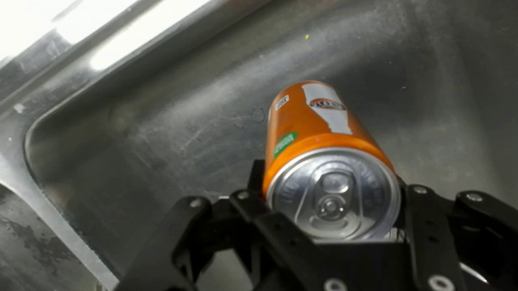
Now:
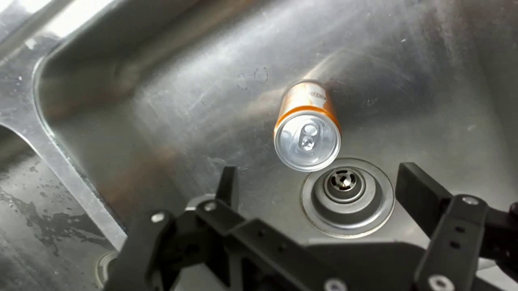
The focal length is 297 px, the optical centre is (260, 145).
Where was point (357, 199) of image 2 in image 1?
hidden
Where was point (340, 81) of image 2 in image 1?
hidden
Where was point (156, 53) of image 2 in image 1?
[151, 93]
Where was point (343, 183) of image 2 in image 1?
hidden
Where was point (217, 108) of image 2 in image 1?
[213, 145]
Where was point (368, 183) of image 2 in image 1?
hidden
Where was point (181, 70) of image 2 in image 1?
[177, 108]
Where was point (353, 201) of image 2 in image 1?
hidden
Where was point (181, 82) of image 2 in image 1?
[177, 119]
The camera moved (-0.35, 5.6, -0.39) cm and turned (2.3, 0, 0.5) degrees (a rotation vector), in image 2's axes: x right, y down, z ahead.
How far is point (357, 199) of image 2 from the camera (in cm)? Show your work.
Same point in image 1: hidden, so can't triangulate
Depth ≈ 35.6 cm
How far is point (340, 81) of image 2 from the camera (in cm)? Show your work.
Same point in image 1: hidden, so can't triangulate
Depth ≈ 31.1 cm
